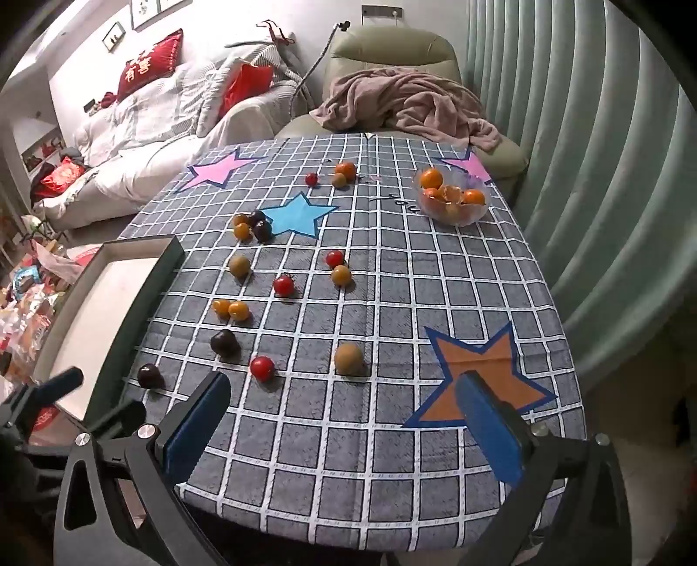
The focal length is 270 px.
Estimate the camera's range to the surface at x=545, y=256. 70.8 cm
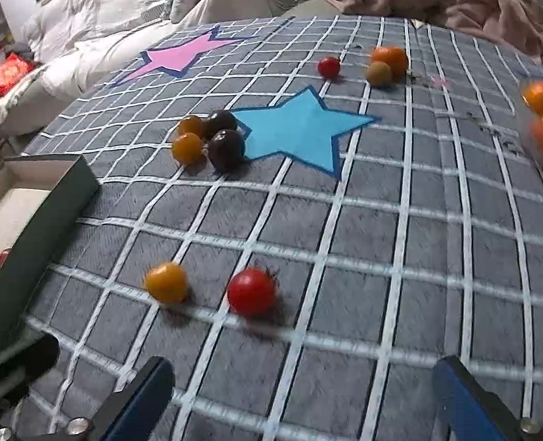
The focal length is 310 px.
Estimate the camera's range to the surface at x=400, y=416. 10.0 cm
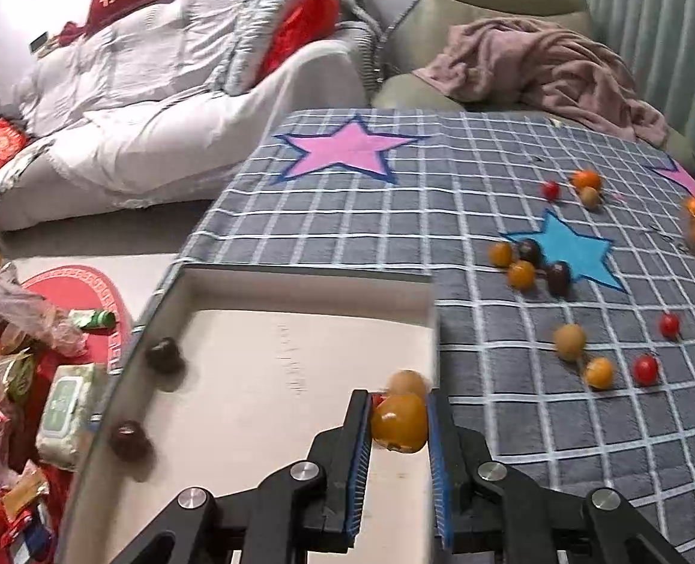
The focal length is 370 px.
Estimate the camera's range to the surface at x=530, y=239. 30.2 cm
